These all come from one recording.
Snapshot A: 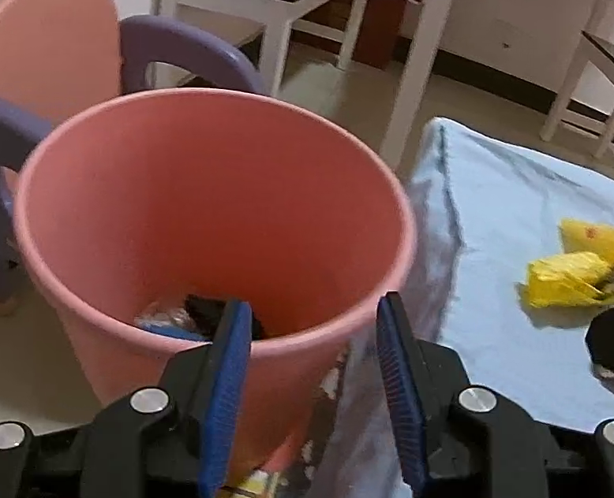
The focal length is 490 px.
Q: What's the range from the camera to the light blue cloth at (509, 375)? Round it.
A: About 9 inches from the camera.
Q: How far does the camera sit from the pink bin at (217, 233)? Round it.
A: 15 inches from the camera.
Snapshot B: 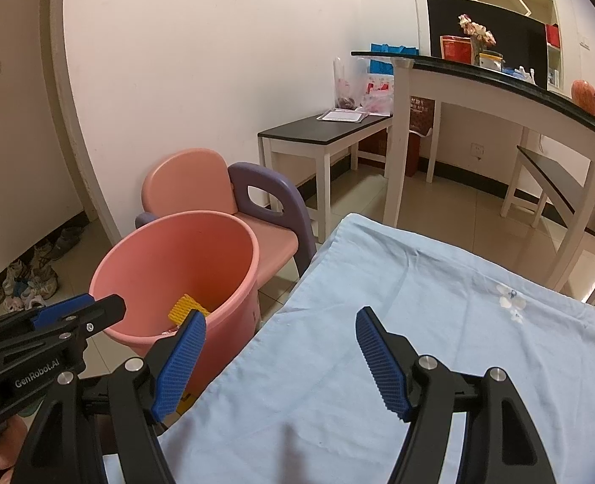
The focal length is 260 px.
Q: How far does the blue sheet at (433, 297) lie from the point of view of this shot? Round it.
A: It's about 10 inches away.
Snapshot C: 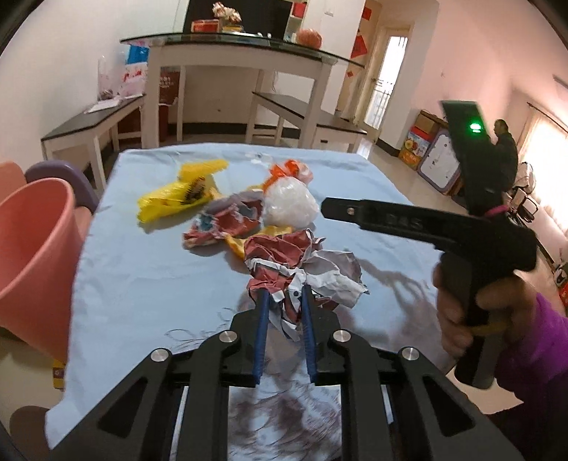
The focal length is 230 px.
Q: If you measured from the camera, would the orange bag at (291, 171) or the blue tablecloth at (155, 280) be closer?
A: The blue tablecloth, by the look of it.
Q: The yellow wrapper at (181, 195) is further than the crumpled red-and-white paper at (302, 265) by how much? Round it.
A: Just about 4 inches.
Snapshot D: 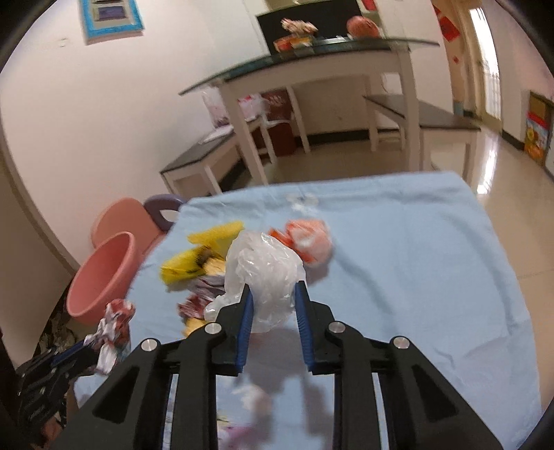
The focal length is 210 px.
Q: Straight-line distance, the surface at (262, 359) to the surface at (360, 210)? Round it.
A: It comes to 9 inches.
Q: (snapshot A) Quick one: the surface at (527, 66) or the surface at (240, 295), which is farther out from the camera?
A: The surface at (527, 66) is further.
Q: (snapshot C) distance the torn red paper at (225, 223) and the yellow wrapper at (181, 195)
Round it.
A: 3 inches
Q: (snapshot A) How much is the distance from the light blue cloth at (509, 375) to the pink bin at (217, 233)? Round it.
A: Roughly 10 inches.
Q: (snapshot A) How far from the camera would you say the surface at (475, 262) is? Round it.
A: About 11 inches.
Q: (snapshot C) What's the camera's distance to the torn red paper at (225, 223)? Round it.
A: The depth is 8 inches.
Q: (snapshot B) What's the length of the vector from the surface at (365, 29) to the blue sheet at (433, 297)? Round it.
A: Roughly 73 inches.
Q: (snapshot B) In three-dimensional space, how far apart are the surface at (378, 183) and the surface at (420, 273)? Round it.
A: Close to 55 inches.
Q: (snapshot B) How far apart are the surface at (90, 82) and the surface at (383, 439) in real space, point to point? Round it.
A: Around 33 inches.
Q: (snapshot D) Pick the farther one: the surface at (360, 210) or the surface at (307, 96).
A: The surface at (307, 96) is further away.
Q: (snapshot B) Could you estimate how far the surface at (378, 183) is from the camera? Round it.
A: I'd estimate 61 inches.
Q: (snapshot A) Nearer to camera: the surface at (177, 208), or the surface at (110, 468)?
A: Closer: the surface at (110, 468)
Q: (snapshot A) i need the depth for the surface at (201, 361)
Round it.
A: Somewhere near 4 inches.
